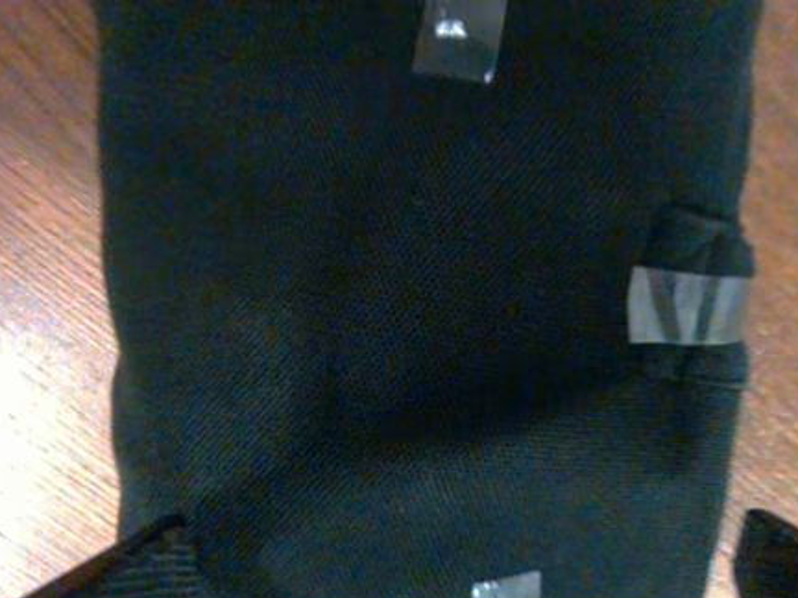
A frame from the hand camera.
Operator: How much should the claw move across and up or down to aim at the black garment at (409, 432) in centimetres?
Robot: Left: 0.9 cm, up: 1.9 cm
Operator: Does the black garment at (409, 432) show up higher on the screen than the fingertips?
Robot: Yes
